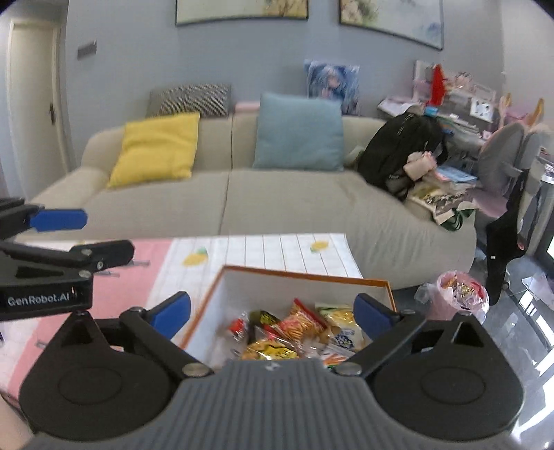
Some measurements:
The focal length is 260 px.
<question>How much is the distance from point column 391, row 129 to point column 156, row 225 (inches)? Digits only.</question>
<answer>41.1</answer>
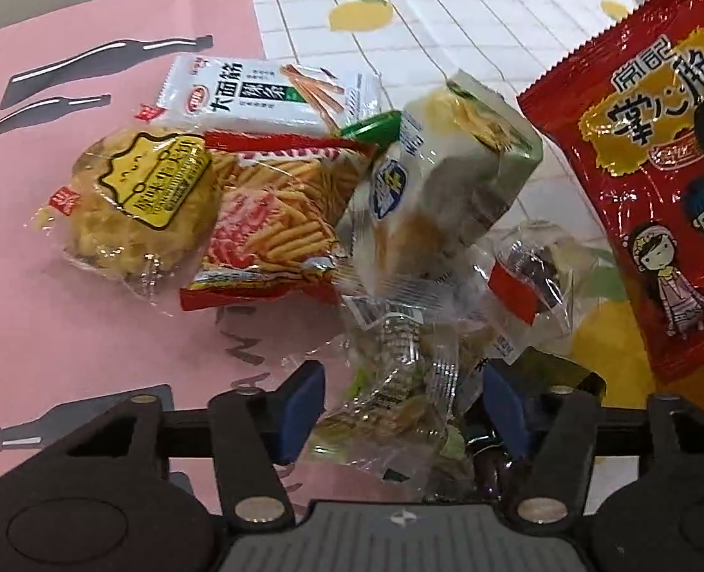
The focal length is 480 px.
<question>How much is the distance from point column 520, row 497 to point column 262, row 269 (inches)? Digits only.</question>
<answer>5.7</answer>
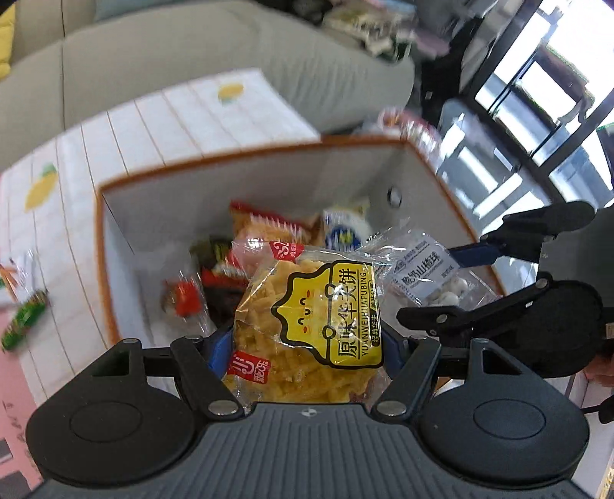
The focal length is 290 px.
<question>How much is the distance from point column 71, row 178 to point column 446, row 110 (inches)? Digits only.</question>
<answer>75.9</answer>
